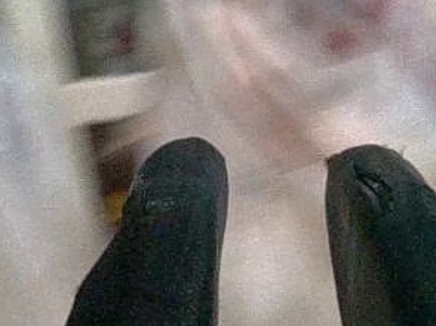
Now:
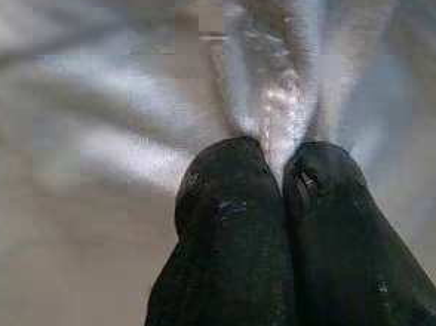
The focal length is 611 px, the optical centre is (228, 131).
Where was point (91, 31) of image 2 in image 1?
out of view
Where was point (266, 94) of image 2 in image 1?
out of view
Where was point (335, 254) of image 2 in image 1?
on the gripper
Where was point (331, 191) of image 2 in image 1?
on the gripper
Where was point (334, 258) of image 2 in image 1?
on the gripper
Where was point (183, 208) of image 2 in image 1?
on the gripper
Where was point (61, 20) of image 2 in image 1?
out of view
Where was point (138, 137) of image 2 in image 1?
out of view
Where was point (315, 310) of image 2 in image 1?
on the gripper
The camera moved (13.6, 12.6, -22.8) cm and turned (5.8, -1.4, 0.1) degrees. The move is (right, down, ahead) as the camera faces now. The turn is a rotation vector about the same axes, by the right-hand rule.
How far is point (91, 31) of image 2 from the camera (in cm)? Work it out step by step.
In image 1: out of view, so can't triangulate
Depth by eye ≈ 10.5 cm
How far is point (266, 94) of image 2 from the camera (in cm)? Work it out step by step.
In image 1: out of view, so can't triangulate
Depth by eye ≈ 9.2 cm
